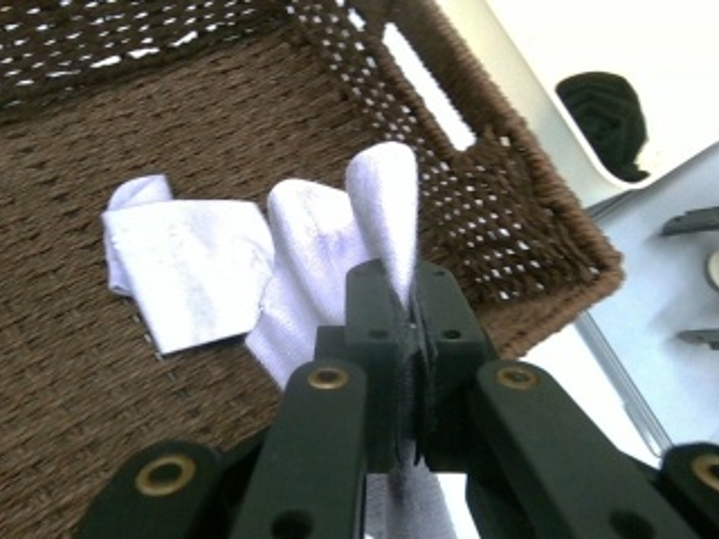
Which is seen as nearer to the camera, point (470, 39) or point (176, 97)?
point (176, 97)

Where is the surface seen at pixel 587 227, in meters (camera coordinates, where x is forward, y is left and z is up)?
(0.219, -0.102, 0.019)

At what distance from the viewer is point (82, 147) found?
0.927ft

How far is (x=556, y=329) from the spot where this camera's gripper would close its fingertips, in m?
0.120

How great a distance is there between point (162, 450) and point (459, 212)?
0.834ft

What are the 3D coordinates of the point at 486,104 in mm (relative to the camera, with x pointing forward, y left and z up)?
(227, -59, 77)

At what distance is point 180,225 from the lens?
10.56 inches

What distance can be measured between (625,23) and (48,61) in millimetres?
447

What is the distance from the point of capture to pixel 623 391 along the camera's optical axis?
0.341 m

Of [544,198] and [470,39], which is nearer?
[544,198]

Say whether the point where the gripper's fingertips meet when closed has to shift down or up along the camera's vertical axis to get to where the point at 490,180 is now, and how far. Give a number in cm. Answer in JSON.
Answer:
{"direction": "up", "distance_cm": 5.3}

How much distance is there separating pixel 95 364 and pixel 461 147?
0.770 ft

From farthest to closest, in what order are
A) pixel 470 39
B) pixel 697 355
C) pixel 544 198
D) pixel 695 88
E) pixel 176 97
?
1. pixel 695 88
2. pixel 697 355
3. pixel 470 39
4. pixel 176 97
5. pixel 544 198

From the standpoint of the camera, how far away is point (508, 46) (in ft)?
0.998

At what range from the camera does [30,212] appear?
267 millimetres

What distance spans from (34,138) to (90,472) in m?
0.190

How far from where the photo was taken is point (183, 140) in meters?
0.300

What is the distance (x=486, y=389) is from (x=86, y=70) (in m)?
0.315

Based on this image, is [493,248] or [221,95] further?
[221,95]

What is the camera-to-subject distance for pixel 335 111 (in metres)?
0.332

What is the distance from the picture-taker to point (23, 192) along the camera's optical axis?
0.881 ft

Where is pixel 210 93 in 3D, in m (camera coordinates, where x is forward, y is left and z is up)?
(0.311, 0.096, 0.114)

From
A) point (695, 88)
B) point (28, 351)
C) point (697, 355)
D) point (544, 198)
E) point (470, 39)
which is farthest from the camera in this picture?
point (695, 88)

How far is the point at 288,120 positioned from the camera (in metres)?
0.322

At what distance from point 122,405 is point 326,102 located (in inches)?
8.95

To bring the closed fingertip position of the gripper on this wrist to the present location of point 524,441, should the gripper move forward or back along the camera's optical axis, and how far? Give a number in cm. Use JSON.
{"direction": "back", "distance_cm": 5.3}

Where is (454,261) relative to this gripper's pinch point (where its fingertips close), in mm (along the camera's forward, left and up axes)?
(210, -56, 13)
